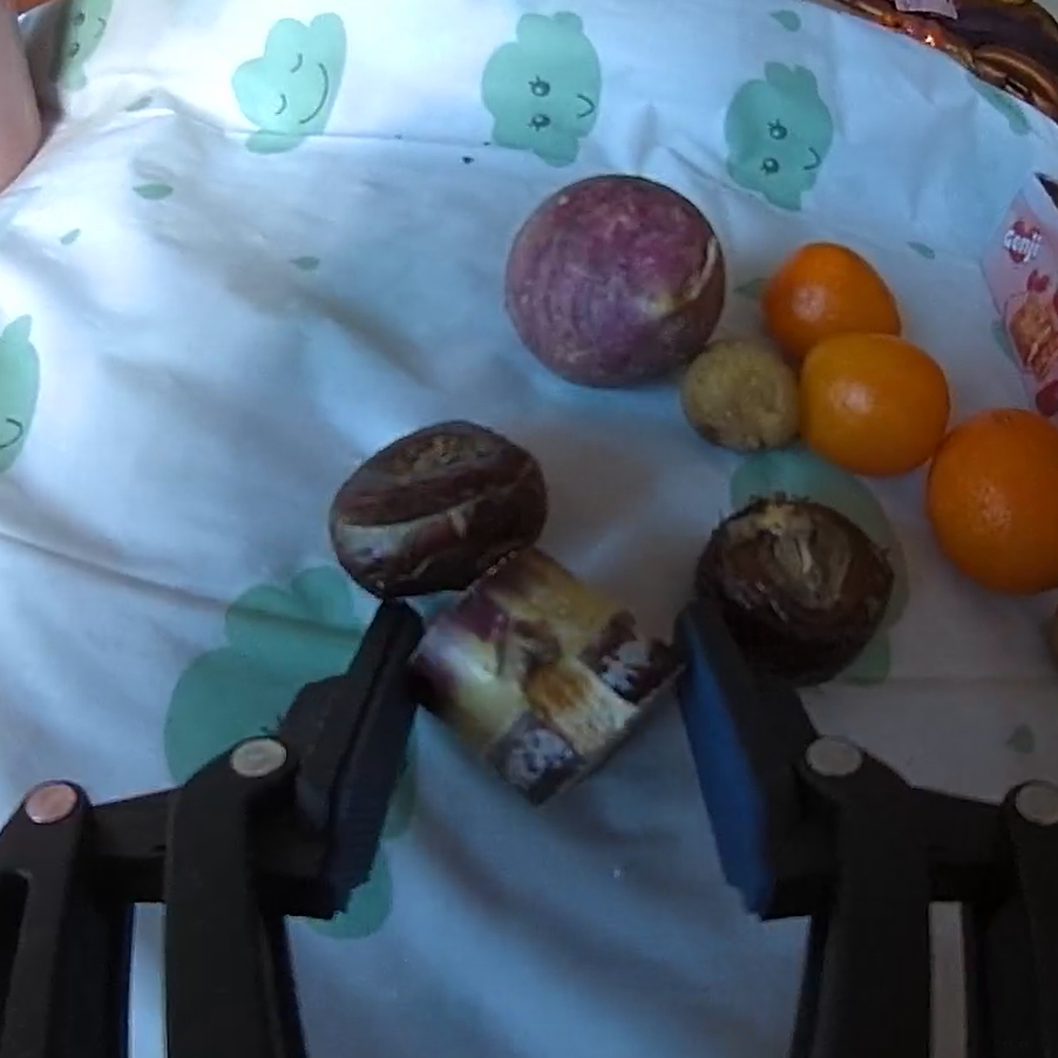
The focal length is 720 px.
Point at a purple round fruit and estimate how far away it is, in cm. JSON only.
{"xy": [616, 266], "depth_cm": 14.3}
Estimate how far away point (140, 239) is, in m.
0.178
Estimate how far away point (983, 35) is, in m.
2.494
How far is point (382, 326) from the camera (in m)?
0.176
